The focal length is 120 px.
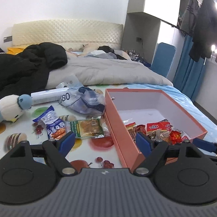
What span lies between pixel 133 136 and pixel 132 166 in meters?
0.14

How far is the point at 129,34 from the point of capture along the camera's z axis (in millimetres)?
1868

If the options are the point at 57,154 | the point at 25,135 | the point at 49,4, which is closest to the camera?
the point at 57,154

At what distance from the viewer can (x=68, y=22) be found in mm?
1453

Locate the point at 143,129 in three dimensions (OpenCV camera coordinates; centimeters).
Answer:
(12.7, 7.7, 43.1)

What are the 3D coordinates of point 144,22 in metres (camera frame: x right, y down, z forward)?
(0.653, -1.506, 1.750)

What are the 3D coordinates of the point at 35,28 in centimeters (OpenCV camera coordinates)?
(-107.1, -116.4, 131.2)

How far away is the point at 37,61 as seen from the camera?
2.221 ft

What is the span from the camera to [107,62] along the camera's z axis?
1.06m

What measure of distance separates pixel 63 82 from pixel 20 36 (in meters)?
1.53

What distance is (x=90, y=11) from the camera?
1498mm

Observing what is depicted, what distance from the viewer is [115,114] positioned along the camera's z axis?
40.3 cm

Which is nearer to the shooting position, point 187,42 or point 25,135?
point 25,135

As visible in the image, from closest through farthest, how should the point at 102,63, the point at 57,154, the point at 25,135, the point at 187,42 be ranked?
the point at 57,154 → the point at 25,135 → the point at 102,63 → the point at 187,42

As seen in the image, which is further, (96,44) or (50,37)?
(96,44)

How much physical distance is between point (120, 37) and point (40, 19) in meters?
1.35

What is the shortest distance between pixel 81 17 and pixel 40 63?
55.19 inches

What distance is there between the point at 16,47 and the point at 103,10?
1.50 m

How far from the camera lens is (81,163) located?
34.3cm

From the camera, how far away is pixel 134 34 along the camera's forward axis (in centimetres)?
189.0

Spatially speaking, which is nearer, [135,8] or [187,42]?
[135,8]

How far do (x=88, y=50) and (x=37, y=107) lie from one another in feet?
4.37

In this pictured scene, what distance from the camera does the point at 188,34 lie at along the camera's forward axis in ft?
3.71
